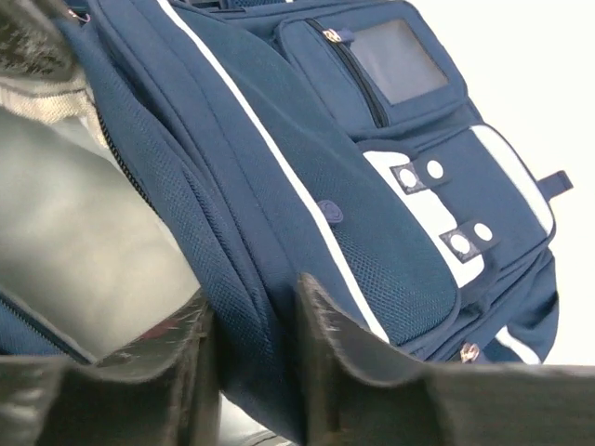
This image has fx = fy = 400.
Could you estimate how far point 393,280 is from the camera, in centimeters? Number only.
19

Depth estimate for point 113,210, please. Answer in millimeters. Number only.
222

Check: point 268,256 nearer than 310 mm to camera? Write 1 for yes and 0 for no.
1

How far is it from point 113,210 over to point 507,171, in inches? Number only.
12

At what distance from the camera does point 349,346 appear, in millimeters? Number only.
83

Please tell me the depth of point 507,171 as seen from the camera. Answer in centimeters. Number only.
35

